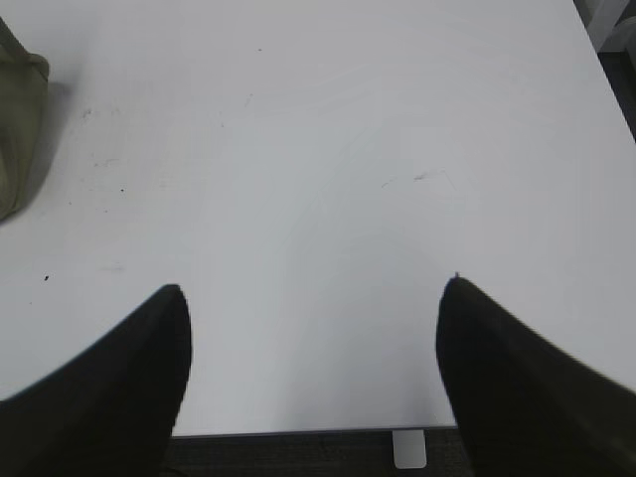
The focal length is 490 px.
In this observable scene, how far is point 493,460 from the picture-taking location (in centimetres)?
9.2

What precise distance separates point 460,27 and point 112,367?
0.445 metres

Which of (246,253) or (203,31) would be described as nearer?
(246,253)

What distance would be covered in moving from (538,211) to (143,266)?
28.5cm

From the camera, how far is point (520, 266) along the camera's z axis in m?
0.336

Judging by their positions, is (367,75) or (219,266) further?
(367,75)

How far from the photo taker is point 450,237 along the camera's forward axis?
348 mm

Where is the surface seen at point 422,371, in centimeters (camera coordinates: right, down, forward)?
(6.4, 9.4, 30.6)

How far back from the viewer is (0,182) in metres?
0.347

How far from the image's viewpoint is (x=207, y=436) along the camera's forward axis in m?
0.296

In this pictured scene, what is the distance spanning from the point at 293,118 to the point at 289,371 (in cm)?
20.2

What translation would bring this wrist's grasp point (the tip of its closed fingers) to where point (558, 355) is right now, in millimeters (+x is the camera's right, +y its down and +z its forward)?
(42, -2, -37)

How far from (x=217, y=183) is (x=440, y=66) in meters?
0.218

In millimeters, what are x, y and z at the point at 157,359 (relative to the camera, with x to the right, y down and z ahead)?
(-33, 28, 99)

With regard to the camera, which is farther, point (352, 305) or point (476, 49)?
point (476, 49)

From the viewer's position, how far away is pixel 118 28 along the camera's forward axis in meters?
0.457

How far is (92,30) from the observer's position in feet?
1.497

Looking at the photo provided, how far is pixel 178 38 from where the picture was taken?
17.69 inches

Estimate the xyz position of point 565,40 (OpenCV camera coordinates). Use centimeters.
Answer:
(21.7, -15.9, 43.5)

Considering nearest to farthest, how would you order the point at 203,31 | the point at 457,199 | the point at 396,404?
the point at 396,404
the point at 457,199
the point at 203,31

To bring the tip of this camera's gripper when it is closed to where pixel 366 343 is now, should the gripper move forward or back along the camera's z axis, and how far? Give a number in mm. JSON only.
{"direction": "forward", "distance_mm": 194}

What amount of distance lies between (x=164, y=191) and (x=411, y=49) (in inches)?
9.71

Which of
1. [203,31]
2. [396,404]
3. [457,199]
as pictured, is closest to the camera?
[396,404]

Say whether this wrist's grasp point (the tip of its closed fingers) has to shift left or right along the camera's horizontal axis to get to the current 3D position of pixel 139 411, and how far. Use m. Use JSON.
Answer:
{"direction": "left", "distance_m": 0.032}

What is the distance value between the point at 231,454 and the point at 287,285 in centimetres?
70.0

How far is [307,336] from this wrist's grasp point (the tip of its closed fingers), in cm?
20.3

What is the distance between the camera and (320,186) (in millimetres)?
371
